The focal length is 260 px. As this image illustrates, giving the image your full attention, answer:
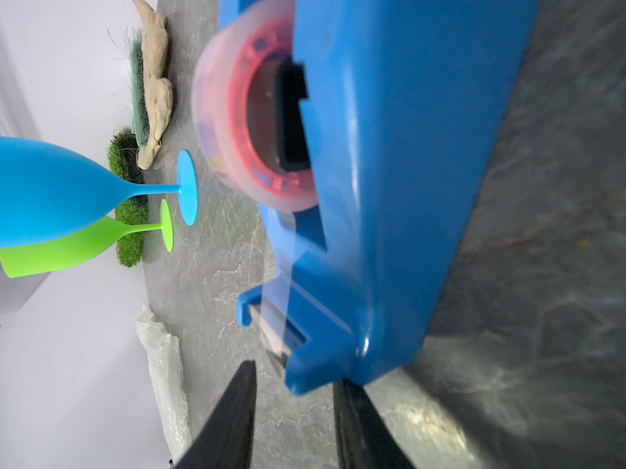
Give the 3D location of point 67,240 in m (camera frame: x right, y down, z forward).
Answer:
(-0.283, 0.007, 0.279)

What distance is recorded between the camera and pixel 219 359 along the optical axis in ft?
0.83

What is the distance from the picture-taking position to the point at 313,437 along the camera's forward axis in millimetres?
145

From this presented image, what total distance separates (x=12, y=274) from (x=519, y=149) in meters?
0.42

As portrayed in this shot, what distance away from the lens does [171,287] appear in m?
0.40

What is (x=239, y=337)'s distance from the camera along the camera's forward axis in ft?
0.68

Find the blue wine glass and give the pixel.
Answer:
[15, 191]

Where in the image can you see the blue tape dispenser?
[401,203]

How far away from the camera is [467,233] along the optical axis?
0.07 meters

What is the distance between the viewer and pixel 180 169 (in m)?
0.28

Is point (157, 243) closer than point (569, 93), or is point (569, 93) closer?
point (569, 93)

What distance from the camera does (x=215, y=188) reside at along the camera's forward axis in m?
0.21

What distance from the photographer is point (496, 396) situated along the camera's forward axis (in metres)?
0.08

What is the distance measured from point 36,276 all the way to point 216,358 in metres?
0.69

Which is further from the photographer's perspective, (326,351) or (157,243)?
(157,243)

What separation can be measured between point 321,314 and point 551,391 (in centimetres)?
5.5

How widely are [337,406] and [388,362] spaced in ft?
0.09

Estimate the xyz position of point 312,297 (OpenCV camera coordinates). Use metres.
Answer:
(-0.001, 0.017, 0.079)

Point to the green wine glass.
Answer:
(77,248)
